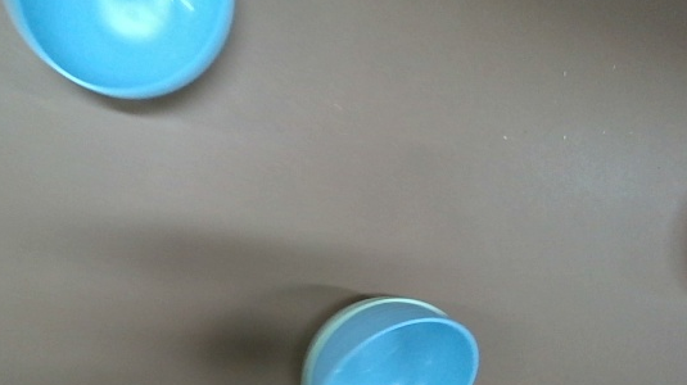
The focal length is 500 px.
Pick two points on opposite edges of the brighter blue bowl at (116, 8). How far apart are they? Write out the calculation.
True size ~ 13.6 cm
Edge pixels: (10, 14), (231, 14)
Size in pixels = 231 - 10 = 221 px
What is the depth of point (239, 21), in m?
0.369
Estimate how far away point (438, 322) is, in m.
0.390
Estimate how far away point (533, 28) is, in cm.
40.7
